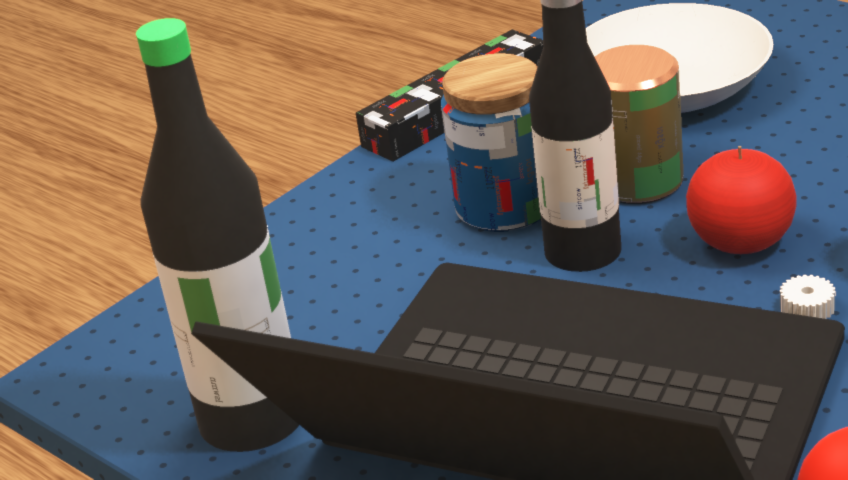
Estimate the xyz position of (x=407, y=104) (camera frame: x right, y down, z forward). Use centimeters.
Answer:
(-1.4, -11.9, 141.0)

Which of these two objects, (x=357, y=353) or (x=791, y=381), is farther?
(x=791, y=381)

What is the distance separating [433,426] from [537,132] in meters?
0.30

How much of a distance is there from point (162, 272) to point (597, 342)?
310 mm

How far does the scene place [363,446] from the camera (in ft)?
3.51

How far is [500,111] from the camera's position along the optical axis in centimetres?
122.4

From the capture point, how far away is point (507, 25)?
320.6 cm

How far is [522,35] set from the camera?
149.5cm

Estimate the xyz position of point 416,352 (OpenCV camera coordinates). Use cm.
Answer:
(-0.5, 8.0, 114.6)

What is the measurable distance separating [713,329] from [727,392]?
72mm

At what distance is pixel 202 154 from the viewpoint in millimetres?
992

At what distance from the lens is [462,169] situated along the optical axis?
1.26m

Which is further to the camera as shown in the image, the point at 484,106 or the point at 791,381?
the point at 484,106

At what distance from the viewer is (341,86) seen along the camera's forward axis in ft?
10.09

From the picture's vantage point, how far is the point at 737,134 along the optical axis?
4.487 feet

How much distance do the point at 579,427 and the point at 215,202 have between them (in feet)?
0.91

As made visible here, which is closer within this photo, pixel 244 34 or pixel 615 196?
pixel 615 196
